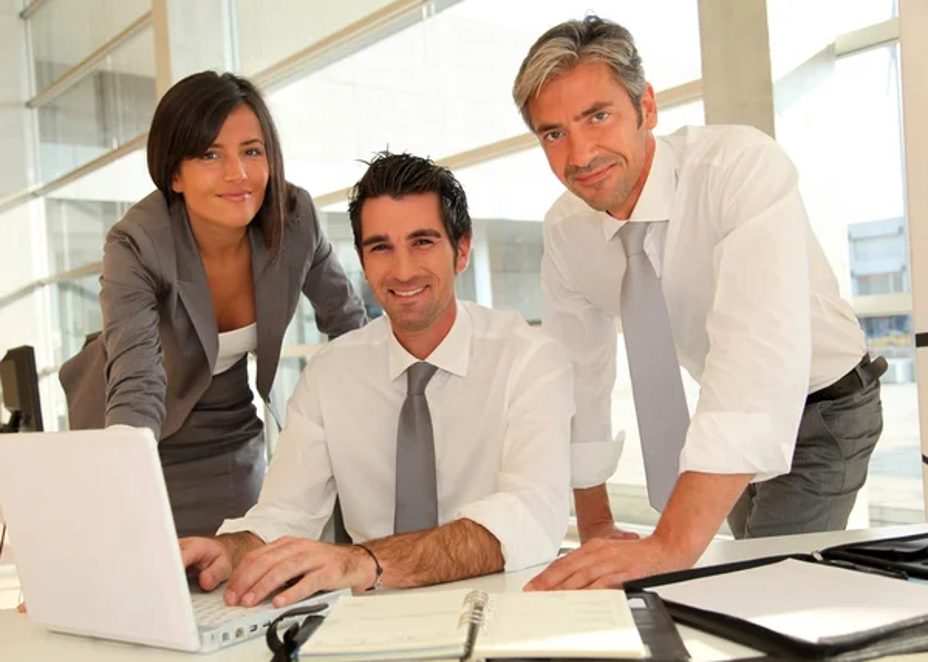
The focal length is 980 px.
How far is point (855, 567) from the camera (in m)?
1.121
